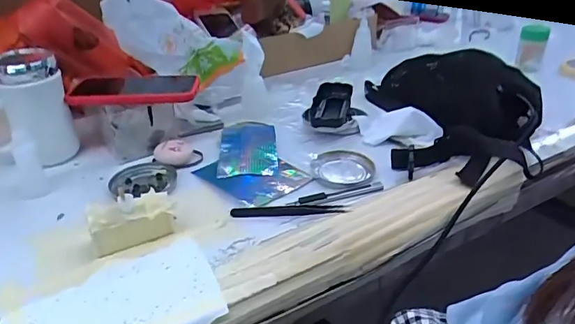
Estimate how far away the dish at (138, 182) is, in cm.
56.6
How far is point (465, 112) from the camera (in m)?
0.608
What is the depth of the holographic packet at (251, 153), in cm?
63.4
